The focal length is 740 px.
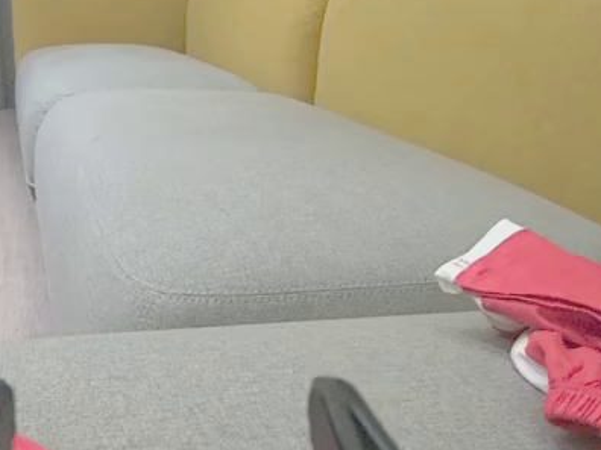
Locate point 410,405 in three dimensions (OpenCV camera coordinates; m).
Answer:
(0.051, 0.085, 0.353)

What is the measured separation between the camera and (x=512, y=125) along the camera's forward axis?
42.52 inches

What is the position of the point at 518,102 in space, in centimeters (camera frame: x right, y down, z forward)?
(27.7, -15.4, 107.3)

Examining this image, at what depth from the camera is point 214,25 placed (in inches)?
93.69

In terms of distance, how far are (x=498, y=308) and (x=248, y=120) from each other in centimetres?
81.0

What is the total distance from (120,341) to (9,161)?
2.14 metres

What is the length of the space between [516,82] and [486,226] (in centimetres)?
39.1

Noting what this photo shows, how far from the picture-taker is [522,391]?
37.7 cm

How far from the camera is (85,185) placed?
0.89 meters

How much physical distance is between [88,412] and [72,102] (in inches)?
46.76

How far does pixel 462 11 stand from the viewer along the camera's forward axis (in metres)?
1.22

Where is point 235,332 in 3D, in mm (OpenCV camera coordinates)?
(-37, 63, 434)

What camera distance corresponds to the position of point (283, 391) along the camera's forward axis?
35.7cm

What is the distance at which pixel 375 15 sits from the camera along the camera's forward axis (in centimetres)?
147.7

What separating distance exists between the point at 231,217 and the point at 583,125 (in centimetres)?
47.4

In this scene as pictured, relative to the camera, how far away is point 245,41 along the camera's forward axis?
82.83 inches

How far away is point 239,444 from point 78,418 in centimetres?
7.5

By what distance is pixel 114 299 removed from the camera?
624mm
